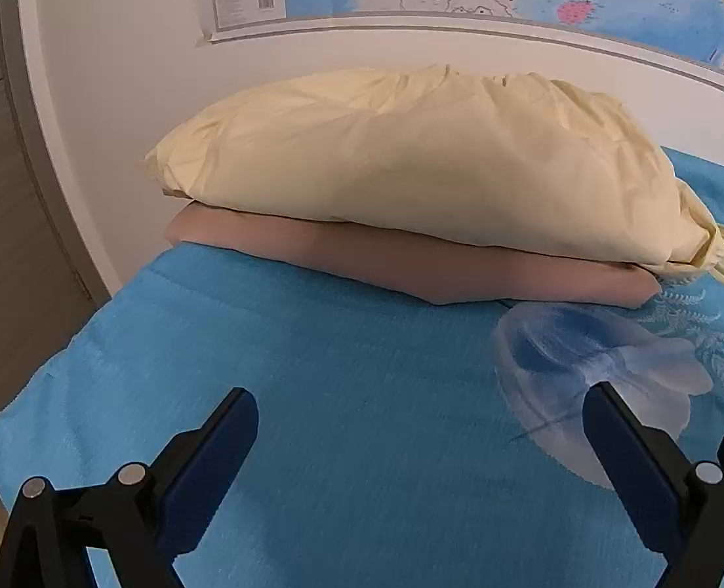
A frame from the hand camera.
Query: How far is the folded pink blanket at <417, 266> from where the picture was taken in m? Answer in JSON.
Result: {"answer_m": 0.245}
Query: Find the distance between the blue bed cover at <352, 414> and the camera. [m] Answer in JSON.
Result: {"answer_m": 0.197}
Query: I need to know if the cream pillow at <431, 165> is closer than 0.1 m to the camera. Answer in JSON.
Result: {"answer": false}
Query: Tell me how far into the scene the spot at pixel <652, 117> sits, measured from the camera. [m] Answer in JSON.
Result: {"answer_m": 0.315}
